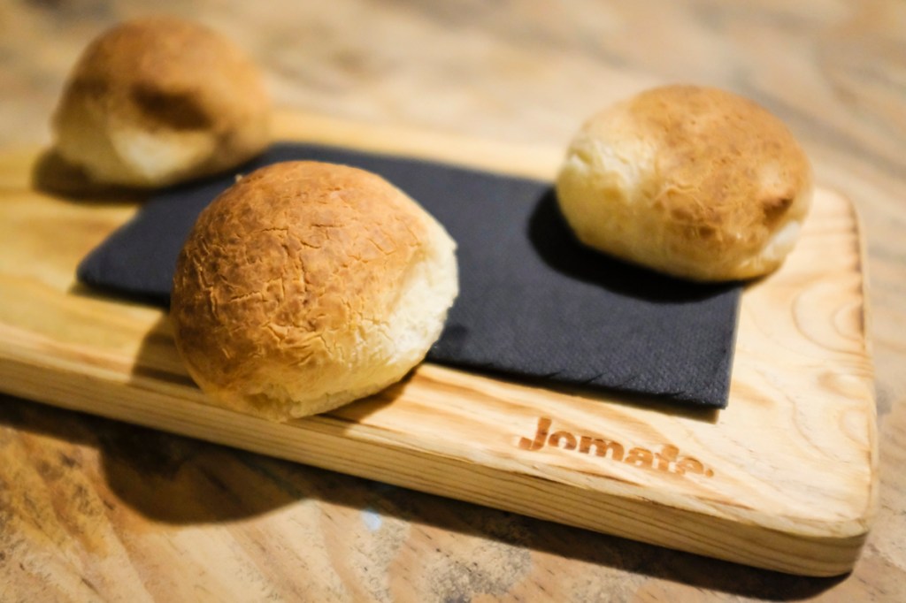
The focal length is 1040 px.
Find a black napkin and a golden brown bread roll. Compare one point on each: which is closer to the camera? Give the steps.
Black napkin: pixel (499, 285), depth ≈ 32.9 cm
Golden brown bread roll: pixel (309, 289), depth ≈ 27.6 cm
Comparison: 27.6 < 32.9
Closer to the camera: golden brown bread roll
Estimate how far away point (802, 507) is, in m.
0.266
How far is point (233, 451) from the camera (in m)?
0.309
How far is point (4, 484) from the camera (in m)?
0.301
